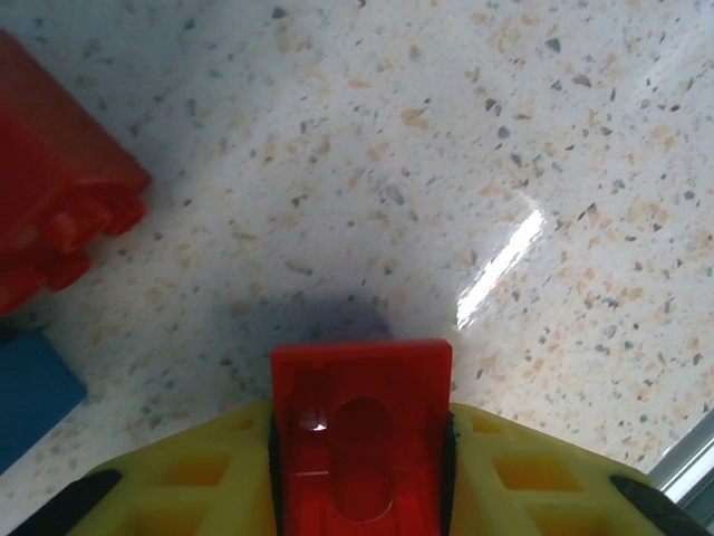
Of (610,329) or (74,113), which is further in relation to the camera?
(610,329)

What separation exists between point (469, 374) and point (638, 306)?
0.045 metres

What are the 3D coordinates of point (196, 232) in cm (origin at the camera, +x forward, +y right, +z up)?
(9.4, -3.5, 0.8)

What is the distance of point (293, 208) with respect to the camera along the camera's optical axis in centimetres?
9.5

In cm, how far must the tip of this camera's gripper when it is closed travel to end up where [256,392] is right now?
2.7

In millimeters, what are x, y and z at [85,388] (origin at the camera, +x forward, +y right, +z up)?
(99, -63, -28)

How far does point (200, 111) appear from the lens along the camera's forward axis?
89 mm

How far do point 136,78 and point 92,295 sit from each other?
0.047 meters

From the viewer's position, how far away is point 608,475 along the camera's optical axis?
0.060 metres

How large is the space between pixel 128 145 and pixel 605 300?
114 millimetres

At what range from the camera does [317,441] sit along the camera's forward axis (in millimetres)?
81

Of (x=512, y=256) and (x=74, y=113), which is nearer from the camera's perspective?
(x=74, y=113)

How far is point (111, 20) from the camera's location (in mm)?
85

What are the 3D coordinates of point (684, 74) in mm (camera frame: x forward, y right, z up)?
(96, 73, 43)

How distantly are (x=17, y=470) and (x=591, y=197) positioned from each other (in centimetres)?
14.9

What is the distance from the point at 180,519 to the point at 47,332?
62 millimetres

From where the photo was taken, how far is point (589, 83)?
3.72 inches

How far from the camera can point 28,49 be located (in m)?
0.085

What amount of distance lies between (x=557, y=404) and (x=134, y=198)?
0.359 feet

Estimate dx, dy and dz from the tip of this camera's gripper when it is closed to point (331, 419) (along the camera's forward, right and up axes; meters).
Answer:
(-0.013, -0.006, 0.006)

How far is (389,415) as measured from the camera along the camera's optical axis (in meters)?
0.081

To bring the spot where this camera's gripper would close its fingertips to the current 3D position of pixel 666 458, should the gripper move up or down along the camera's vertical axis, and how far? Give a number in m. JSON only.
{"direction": "down", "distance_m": 0.018}

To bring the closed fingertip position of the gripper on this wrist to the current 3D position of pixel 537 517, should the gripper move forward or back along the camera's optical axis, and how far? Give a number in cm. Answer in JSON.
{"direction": "back", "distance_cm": 3.6}

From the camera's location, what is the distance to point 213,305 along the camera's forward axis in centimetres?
9.8
